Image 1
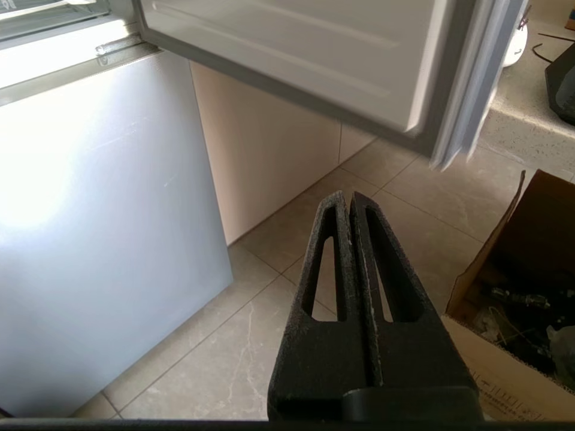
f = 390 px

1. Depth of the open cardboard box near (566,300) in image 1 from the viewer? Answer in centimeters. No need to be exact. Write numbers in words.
One hundred fifteen centimetres
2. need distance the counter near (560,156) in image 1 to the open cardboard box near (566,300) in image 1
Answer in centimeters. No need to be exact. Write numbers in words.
Ninety-nine centimetres
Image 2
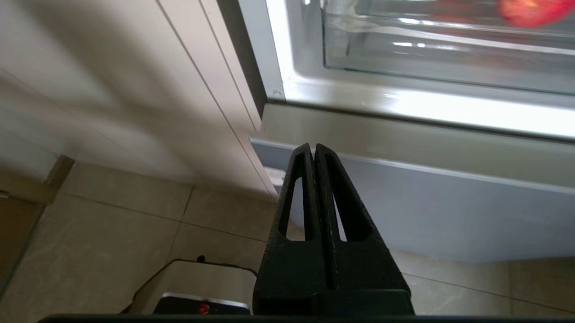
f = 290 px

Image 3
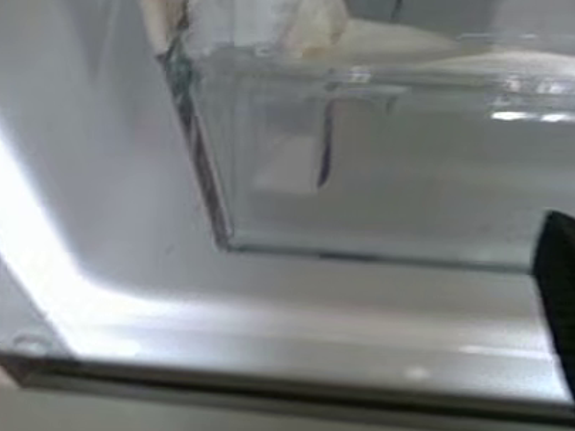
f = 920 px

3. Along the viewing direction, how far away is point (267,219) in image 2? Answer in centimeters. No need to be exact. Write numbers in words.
One hundred thirteen centimetres
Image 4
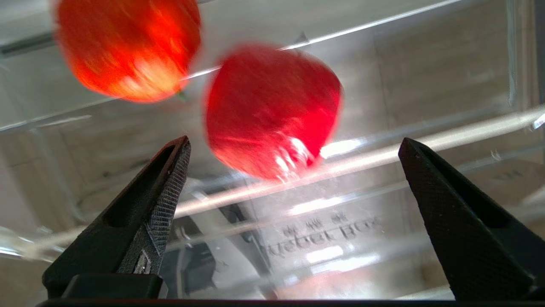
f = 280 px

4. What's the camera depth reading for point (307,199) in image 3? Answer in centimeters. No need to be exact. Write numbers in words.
Twenty-six centimetres
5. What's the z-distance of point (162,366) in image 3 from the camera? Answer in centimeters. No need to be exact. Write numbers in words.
Twenty-eight centimetres
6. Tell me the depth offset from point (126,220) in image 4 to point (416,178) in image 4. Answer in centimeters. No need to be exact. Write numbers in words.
Three centimetres
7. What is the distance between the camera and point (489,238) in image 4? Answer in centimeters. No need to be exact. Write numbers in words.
Seven centimetres
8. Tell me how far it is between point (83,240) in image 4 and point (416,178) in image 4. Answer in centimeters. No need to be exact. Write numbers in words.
Eleven centimetres
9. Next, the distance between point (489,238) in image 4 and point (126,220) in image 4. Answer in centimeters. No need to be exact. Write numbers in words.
Ten centimetres
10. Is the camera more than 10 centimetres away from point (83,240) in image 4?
No
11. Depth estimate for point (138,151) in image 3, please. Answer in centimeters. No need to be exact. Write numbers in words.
Twenty-four centimetres
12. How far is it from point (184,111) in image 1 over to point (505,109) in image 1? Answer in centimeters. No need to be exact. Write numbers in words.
Sixty-one centimetres
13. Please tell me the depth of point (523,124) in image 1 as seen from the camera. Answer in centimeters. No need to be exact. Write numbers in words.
Forty-three centimetres
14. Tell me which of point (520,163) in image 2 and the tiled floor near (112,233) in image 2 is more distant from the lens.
The tiled floor near (112,233) in image 2
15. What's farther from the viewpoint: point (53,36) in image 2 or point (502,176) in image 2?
Point (53,36) in image 2
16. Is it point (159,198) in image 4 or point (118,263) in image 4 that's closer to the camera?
Point (118,263) in image 4
